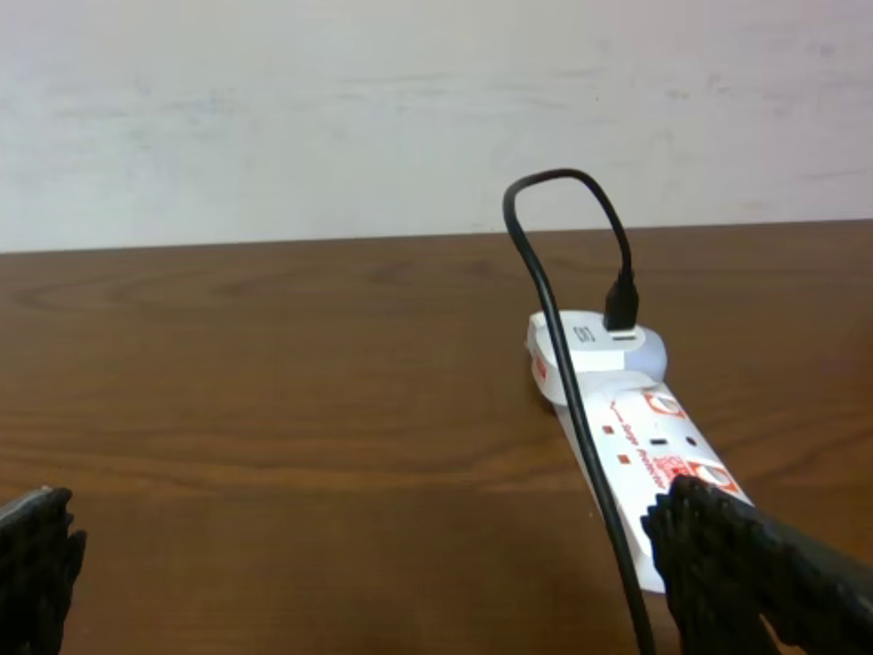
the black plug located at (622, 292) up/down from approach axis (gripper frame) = 2 in down.
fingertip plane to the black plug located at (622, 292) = 9 in.
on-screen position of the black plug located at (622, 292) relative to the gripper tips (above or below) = Above.
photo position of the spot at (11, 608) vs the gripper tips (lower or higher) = Lower.
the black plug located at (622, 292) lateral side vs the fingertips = Right.
